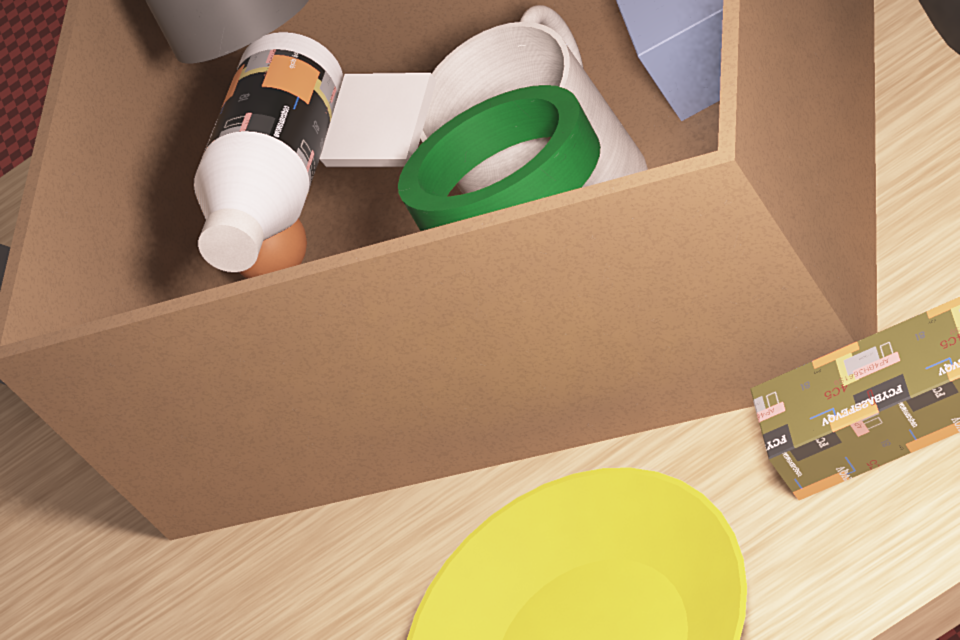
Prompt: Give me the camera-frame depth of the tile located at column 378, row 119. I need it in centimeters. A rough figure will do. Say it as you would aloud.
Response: One hundred forty-three centimetres

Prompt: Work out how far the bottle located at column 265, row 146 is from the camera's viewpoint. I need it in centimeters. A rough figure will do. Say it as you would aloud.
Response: One hundred thirty-eight centimetres

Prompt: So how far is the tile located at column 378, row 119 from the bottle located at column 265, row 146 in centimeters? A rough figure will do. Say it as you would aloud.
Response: Seven centimetres

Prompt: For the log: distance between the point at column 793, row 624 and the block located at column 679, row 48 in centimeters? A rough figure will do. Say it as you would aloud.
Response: Thirty-four centimetres

